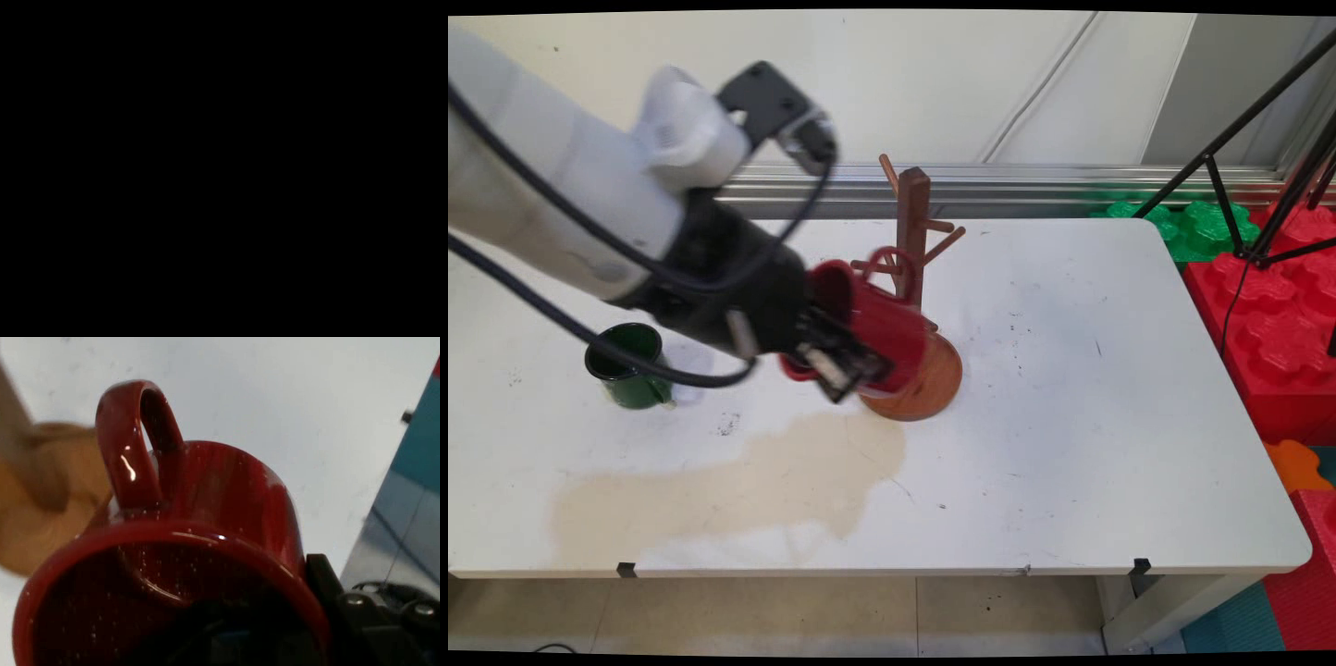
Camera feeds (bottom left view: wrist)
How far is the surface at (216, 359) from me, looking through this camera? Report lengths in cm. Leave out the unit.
54.7

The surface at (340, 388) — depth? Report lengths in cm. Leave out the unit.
54.8

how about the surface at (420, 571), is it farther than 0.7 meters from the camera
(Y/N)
Y

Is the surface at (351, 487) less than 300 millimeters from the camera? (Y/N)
N

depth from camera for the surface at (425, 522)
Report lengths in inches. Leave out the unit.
46.1

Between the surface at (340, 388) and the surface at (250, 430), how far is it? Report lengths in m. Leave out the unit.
0.105

